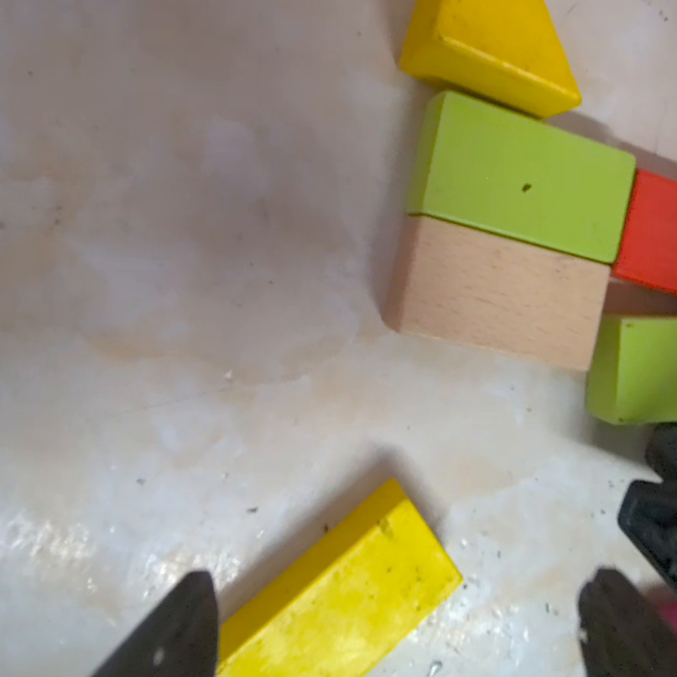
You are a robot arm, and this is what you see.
For a grab at the centre of this view, which way should the robot correct to get the tan block at pixel (487, 291), left or right?
Answer:
Right
Which vertical edge of the picture, right or left, is nearest to the tan block at pixel (487, 291)?
Answer:
Right
Suppose the gripper picks items starting from the bottom of the frame and working up. Which of the yellow block at pixel (342, 606) or the tan block at pixel (487, 291) does it pick first?
Answer:
The yellow block
